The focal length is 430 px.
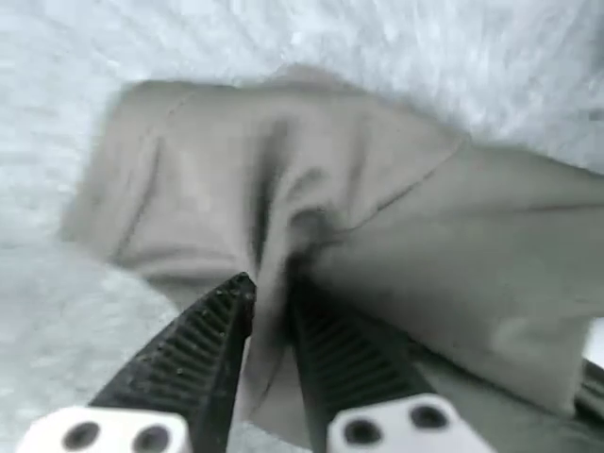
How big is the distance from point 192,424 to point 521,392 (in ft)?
0.338

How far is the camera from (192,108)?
0.437 ft

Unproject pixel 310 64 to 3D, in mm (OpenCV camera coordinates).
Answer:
(4, -50, 138)

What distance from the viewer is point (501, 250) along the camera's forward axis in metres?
0.130

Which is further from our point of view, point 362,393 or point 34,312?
point 34,312

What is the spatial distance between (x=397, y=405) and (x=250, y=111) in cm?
9.1

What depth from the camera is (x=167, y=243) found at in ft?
0.457

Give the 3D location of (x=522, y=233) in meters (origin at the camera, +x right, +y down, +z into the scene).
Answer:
(0.068, 0.004, 0.130)

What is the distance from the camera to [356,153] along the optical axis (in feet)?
0.437

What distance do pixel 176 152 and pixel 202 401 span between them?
7.8 cm

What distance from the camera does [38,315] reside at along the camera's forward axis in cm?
15.4

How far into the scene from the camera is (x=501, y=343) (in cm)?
12.7

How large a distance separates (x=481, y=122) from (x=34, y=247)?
0.155 m

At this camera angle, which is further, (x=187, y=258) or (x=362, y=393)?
(x=187, y=258)

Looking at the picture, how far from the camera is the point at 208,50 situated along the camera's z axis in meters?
0.136

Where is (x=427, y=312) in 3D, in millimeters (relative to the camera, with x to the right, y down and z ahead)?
(40, 28, 131)

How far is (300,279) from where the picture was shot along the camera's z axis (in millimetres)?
139

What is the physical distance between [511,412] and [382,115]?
0.100m

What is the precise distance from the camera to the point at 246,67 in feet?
0.457

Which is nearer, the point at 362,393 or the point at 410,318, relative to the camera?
the point at 362,393

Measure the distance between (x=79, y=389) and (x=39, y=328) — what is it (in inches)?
1.10
